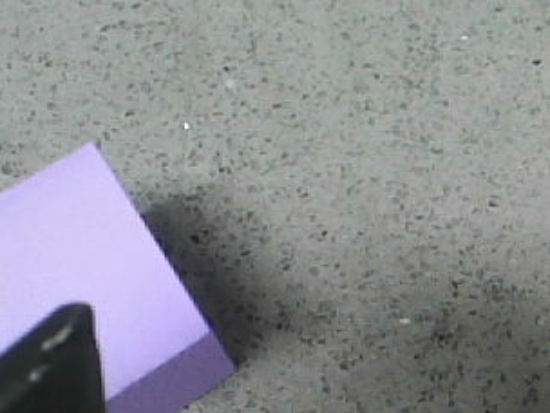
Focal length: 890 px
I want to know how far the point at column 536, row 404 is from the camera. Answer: 267 millimeters
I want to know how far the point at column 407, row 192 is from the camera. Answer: 290 millimeters
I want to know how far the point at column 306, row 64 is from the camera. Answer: 307 millimeters
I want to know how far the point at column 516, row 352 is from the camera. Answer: 272 millimeters
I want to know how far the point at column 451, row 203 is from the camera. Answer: 288 millimeters
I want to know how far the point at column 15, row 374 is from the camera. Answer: 99 millimeters
